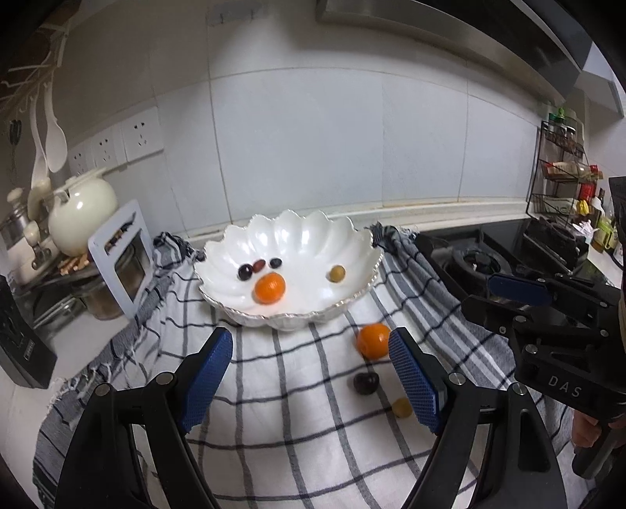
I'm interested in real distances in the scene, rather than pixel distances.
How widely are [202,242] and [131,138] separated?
0.901 feet

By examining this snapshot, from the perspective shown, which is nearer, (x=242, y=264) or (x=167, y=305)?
(x=167, y=305)

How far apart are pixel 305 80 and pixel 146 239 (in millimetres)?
440

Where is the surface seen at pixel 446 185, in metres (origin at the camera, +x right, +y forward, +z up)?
(0.361, 0.539, 0.212)

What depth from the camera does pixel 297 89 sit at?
1.170 feet

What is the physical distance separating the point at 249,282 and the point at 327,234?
0.17 meters

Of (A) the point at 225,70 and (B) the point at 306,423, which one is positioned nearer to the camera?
(B) the point at 306,423

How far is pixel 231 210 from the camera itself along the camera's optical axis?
0.47 meters

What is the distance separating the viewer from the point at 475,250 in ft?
1.22

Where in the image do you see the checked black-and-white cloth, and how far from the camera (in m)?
(297, 423), 0.213 m

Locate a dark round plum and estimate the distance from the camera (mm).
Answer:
(366, 383), 229 mm

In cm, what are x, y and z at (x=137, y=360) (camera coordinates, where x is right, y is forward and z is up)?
(-25.2, 26.5, -13.8)

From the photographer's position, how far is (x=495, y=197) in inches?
23.49

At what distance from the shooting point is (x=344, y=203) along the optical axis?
1.695 feet

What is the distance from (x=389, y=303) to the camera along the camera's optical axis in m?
0.35

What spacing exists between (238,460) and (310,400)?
0.346ft

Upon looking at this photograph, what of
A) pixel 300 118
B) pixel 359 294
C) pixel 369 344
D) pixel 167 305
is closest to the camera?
pixel 369 344

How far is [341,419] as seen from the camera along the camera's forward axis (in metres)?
0.21

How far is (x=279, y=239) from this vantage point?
1.538ft
